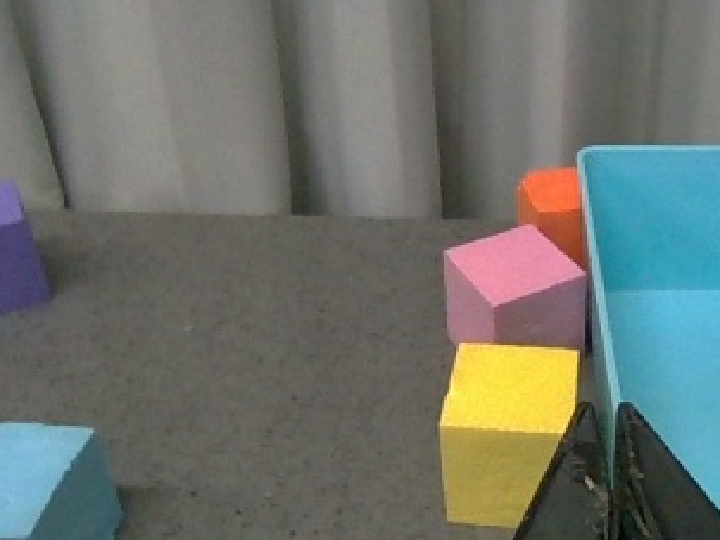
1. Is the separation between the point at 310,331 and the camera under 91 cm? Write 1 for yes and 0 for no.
1
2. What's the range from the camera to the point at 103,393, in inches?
22.3 in
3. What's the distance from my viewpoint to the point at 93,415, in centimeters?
55.2 cm
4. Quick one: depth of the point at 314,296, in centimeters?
62.7 cm
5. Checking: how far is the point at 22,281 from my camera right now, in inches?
25.1 in
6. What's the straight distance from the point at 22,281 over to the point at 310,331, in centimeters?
18.9 cm
